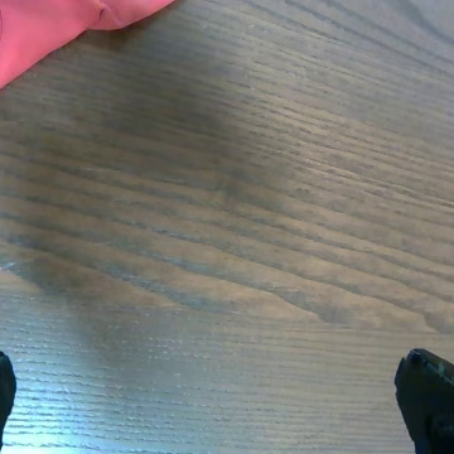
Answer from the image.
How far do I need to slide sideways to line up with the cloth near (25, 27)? 94 mm to the left
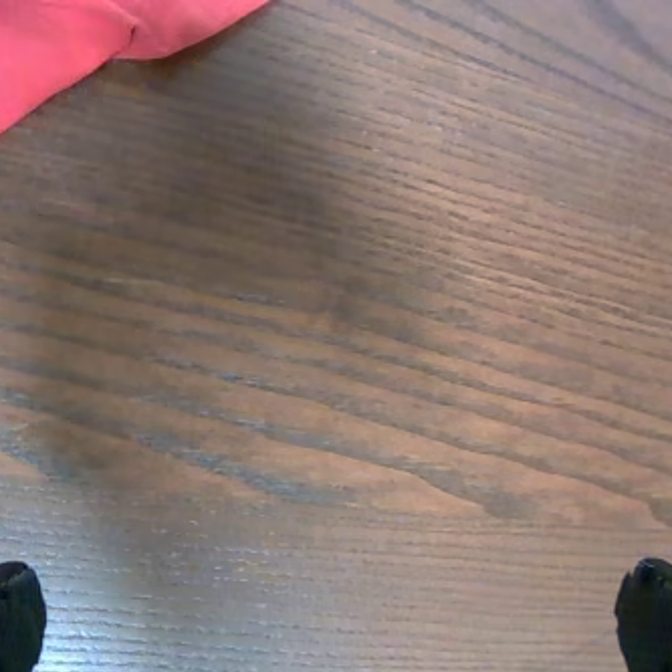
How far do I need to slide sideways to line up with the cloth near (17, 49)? 103 mm to the left
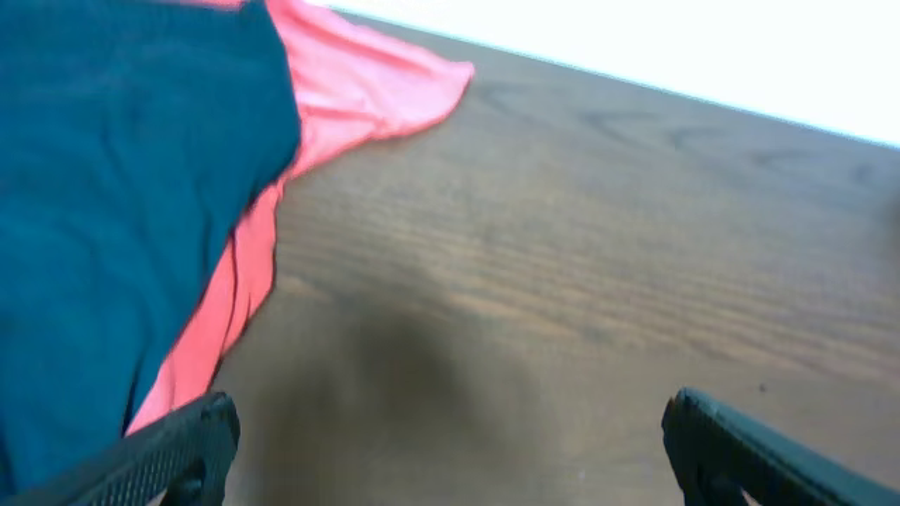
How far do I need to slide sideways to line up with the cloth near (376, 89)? 66 mm to the left
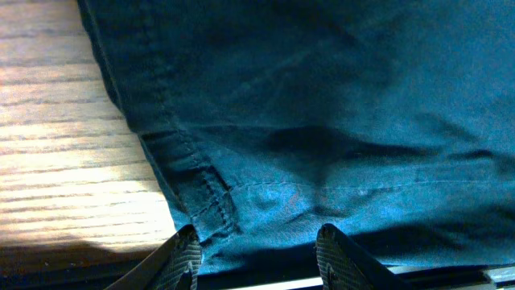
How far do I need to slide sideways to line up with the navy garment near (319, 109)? 19 mm to the right
